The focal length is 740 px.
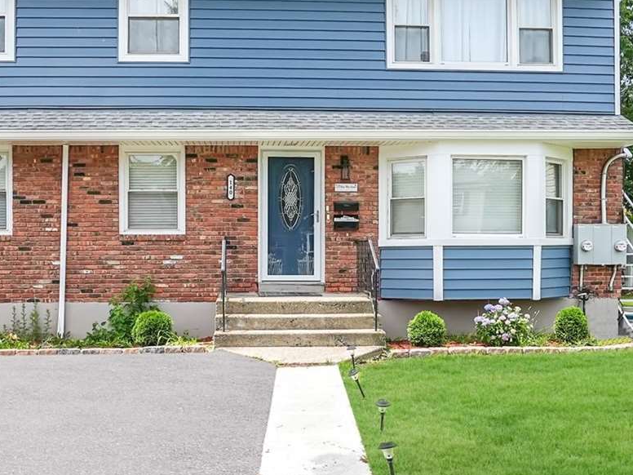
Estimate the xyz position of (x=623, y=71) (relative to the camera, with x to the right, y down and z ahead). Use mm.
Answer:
(8208, -4415, 20504)

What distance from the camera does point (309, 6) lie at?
12594 millimetres

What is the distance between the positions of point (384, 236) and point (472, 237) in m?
1.37

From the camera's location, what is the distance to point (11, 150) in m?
11.6

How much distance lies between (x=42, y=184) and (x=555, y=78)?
28.6 feet

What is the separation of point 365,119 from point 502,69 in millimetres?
2633

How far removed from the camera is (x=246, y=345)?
10479 millimetres

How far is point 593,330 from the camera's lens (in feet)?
39.0

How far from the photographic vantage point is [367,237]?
1196 centimetres

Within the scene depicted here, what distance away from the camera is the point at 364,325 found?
1089cm

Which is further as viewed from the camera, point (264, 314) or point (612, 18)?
point (612, 18)

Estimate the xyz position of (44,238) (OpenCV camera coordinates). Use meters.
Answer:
(-4.34, 0.03, 11.57)

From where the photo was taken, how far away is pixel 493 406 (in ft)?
22.6

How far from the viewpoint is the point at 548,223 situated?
1206 centimetres

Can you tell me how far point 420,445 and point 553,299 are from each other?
7.04m

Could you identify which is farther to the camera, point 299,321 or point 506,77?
point 506,77

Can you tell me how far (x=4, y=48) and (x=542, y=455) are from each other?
10733mm

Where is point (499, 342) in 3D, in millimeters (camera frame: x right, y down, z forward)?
(2655, 1548, 10832)

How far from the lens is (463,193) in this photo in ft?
38.2

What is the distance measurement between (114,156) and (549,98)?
24.1 feet
